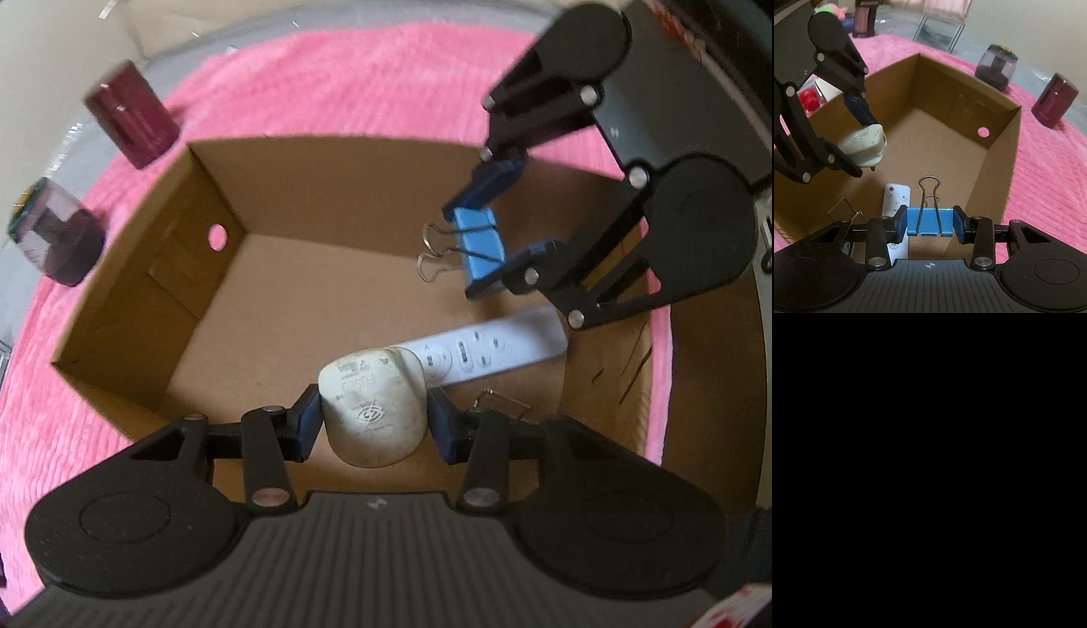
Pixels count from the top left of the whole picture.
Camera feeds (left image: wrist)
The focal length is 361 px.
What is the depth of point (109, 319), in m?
0.215
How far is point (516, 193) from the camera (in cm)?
20.6
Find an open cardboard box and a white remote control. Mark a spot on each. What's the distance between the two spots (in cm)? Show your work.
Open cardboard box: at (145, 271), depth ≈ 24.3 cm
White remote control: at (488, 350), depth ≈ 24.8 cm
Difference across the image ≈ 26.9 cm
Depth difference = 24.8 - 24.3 = 0.5 cm
Total distance = √(difference across the image² + depth difference²) = √(26.9² + 0.5²) = 26.9 cm
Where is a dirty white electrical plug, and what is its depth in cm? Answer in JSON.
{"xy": [374, 405], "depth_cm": 13.5}
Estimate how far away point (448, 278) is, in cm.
29.7
